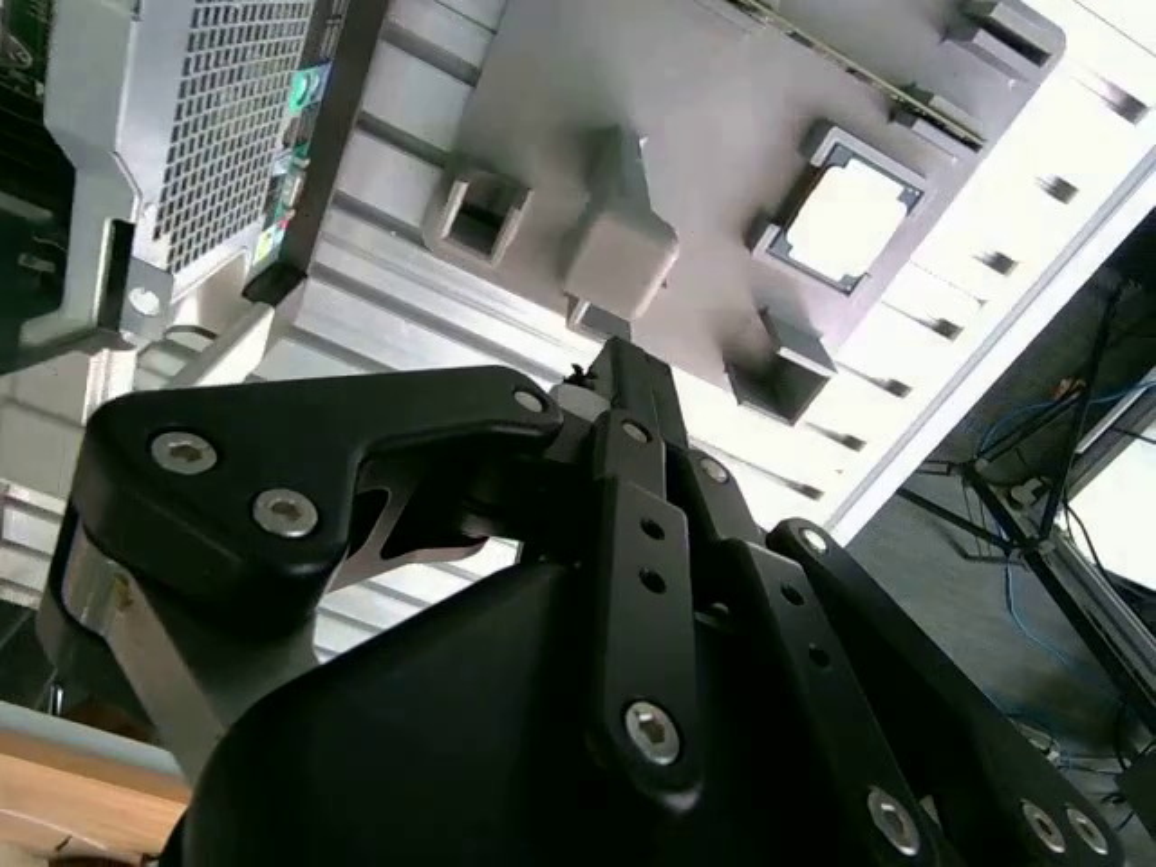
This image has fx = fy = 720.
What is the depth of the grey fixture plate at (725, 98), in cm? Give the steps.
Actual span ≈ 21.5 cm
Opposite edges: (478, 83), (895, 271)
Apparent span = sqrt((895 - 478)^2 + (271 - 83)^2) = 457 px
Distance from the camera = focal length * actual span / apparent span = 720 * 21.5 / 457 = 33.9 cm
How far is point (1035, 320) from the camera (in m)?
0.367
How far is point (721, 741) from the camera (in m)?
0.074
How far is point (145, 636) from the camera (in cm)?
7.1
